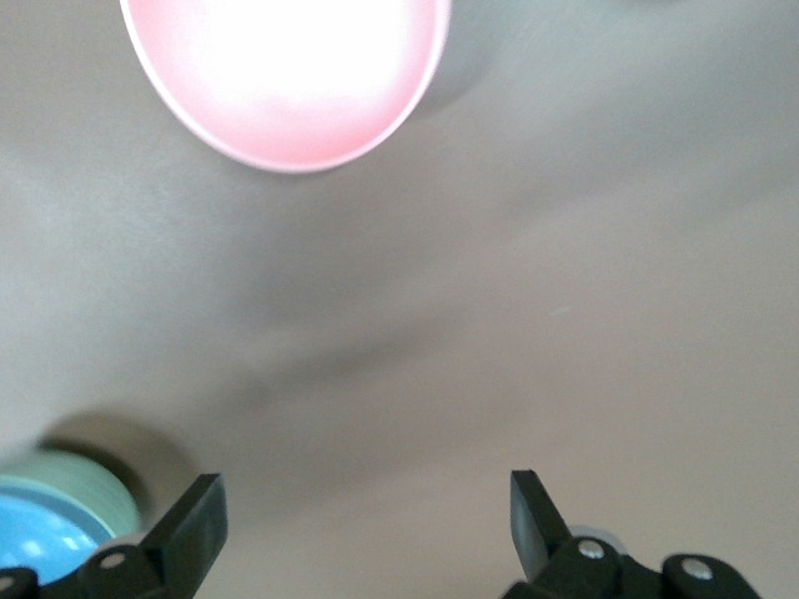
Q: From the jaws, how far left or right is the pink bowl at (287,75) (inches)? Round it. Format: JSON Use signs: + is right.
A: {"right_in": -2}
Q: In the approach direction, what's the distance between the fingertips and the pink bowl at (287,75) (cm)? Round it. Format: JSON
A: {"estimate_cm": 11}
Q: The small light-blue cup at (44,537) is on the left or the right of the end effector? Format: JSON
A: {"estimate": "left"}
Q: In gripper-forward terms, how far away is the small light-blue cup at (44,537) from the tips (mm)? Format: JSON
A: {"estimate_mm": 140}
